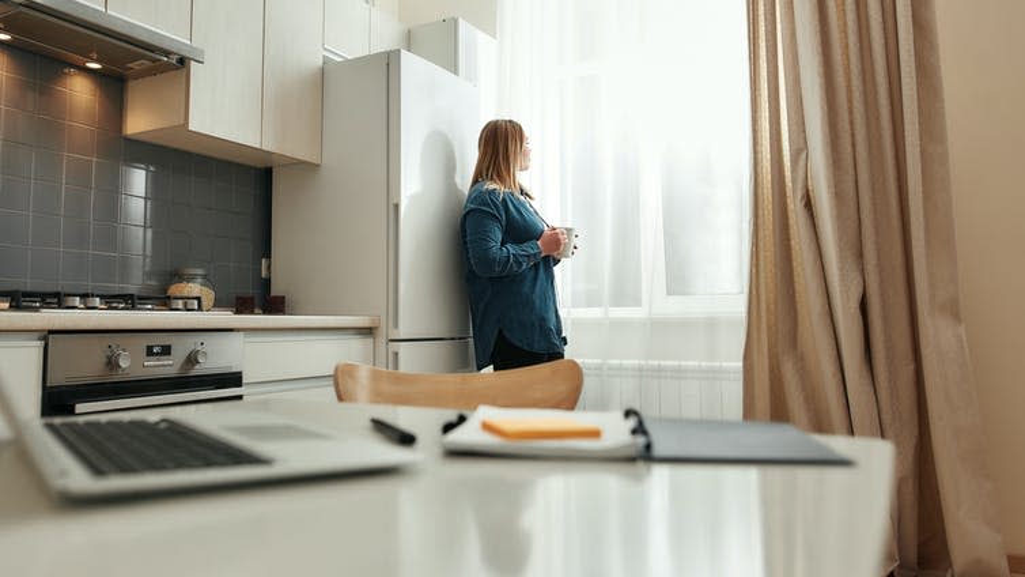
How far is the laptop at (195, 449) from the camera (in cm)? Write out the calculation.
Edges: (35, 467), (409, 449)
Physical span parallel to the image plane ≈ 26.9 cm
Apparent span = √((409 − 35)² + (467 − 449)²) = 374 px
Focal length ≈ 750 px
Distance = focal length × physical span / apparent span = 750 × 26.9 / 374 = 53.9 cm
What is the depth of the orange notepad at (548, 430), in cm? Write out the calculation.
Edges: (482, 429), (601, 429)
Physical span parallel to the image plane ≈ 10.4 cm
Apparent span = 601 − 482 = 119 px
Distance = focal length × physical span / apparent span = 750 × 10.4 / 119 = 65.5 cm
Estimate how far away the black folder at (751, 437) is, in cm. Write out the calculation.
Edges: (633, 434), (844, 455)
Physical span parallel to the image plane ≈ 19.0 cm
Apparent span = √((844 − 633)² + (455 − 434)²) = 212 px
Distance = focal length × physical span / apparent span = 750 × 19.0 / 212 = 67.2 cm
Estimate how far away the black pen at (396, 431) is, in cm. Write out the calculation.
Edges: (369, 420), (416, 443)
Physical span parallel to the image plane ≈ 4.7 cm
Apparent span = √((416 − 369)² + (443 − 420)²) = 52 px
Distance = focal length × physical span / apparent span = 750 × 4.7 / 52 = 67.8 cm
